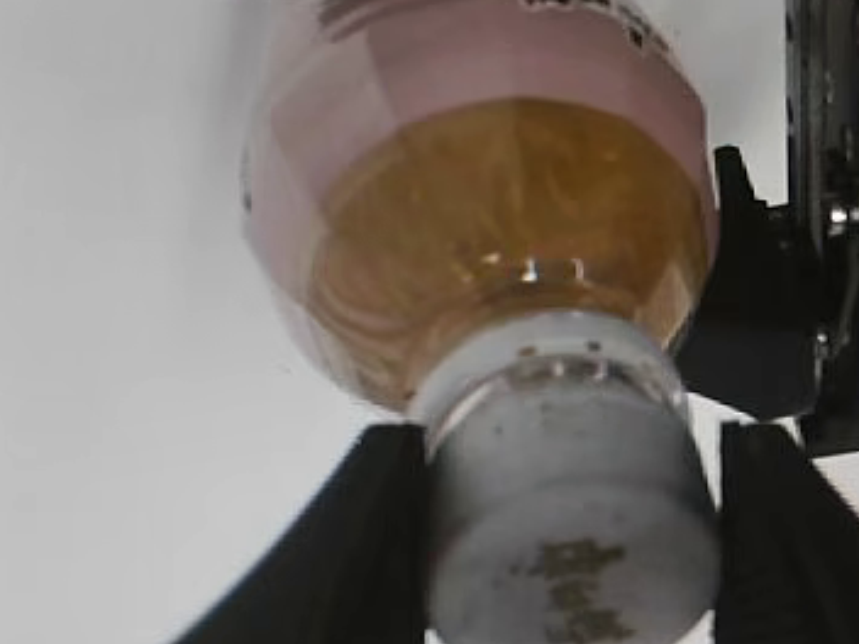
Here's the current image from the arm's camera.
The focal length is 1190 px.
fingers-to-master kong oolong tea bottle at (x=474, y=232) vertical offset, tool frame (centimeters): 2.3 up
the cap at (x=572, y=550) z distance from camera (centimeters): 10.6
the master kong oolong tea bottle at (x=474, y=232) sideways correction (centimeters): 1.1 left
